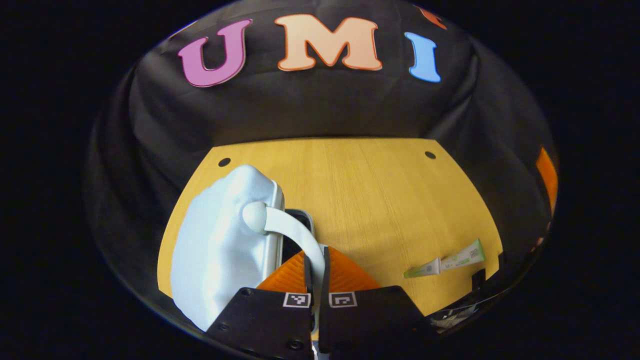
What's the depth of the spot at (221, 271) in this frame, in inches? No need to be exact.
about 4 in
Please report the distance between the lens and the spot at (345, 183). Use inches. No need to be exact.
about 18 in
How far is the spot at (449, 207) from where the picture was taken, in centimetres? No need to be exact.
about 38 cm
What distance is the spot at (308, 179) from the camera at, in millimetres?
about 483 mm
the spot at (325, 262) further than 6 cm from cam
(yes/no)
yes
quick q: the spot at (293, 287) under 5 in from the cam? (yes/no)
yes
